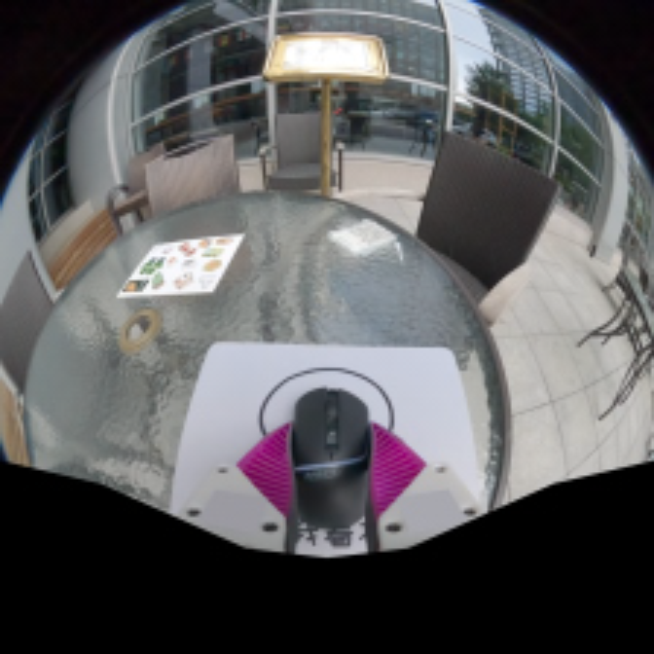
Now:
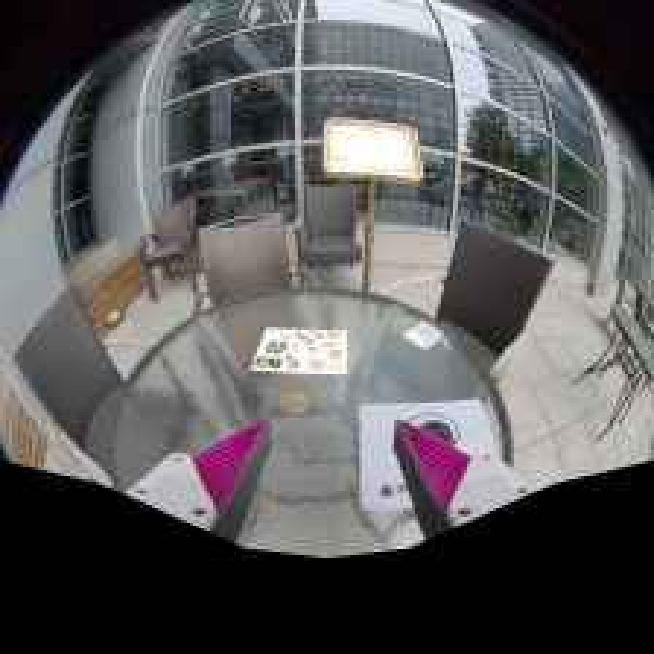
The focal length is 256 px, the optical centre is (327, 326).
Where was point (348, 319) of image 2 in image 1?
[259, 224]
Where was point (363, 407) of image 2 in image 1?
[214, 346]
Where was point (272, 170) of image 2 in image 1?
[245, 106]
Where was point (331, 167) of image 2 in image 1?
[273, 73]
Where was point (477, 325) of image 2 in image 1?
[465, 253]
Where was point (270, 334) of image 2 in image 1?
[154, 251]
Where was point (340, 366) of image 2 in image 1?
[209, 281]
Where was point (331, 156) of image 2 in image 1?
[274, 63]
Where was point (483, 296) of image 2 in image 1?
[472, 217]
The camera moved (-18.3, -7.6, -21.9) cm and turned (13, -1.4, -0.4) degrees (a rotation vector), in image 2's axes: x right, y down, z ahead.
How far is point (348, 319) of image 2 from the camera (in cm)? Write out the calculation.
In image 1: (259, 224)
Lens distortion: too large to triangulate
Estimated depth: about 70.9 cm
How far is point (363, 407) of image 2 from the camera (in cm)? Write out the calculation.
In image 1: (214, 346)
Lens distortion: too large to triangulate
Estimated depth: about 47.2 cm
